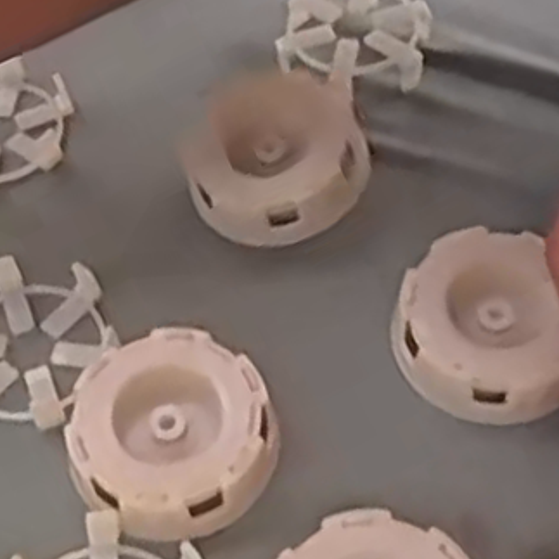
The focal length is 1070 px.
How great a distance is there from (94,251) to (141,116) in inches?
2.48

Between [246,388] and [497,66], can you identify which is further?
[497,66]

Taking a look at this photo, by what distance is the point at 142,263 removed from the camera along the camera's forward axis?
0.382 m

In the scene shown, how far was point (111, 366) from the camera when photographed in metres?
0.330

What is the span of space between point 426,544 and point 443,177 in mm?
152

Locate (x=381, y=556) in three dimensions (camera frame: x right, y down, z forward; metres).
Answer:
(0.028, 0.076, 0.292)

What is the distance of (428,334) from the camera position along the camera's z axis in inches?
13.10

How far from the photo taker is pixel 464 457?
1.090 feet

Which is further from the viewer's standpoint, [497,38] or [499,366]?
[497,38]

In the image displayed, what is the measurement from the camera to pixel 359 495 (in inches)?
12.83

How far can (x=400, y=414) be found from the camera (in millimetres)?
343

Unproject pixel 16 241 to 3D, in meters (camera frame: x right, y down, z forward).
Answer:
(-0.096, -0.014, 0.389)

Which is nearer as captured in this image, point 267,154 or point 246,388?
point 246,388

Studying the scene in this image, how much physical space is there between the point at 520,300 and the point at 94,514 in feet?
0.488

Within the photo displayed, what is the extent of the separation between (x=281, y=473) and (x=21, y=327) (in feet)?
0.340

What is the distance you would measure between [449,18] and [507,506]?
20.1cm

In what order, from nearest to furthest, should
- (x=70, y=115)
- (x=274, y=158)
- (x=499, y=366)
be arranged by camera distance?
(x=499, y=366)
(x=274, y=158)
(x=70, y=115)

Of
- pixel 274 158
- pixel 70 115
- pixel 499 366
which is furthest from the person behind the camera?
pixel 70 115

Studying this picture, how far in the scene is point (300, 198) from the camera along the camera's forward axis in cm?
36.2

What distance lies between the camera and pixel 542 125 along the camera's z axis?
405 mm

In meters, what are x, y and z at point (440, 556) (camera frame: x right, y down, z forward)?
(0.044, 0.075, 0.291)

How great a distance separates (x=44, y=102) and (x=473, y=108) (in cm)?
16.8

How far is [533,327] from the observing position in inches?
13.28
